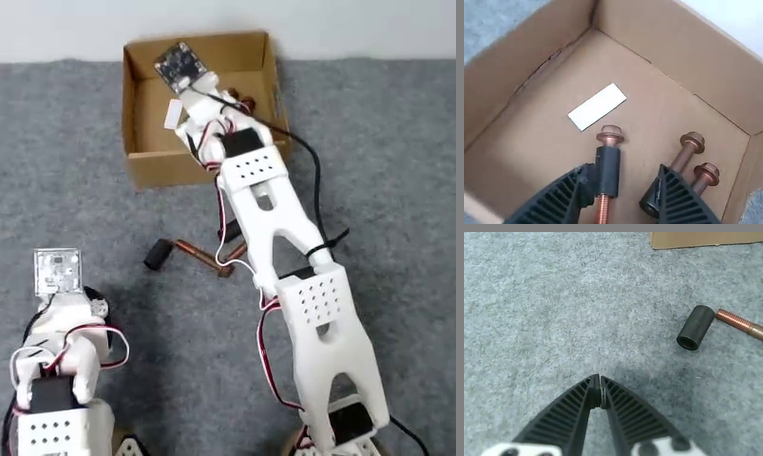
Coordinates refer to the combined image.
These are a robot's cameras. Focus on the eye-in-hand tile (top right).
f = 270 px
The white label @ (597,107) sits 216 millimetres from the camera.
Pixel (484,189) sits 171 millimetres from the camera.
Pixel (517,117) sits 196 millimetres from the camera.
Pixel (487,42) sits 216 millimetres from the camera.
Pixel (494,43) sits 148 millimetres from the camera.
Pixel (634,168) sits 206 millimetres from the camera.
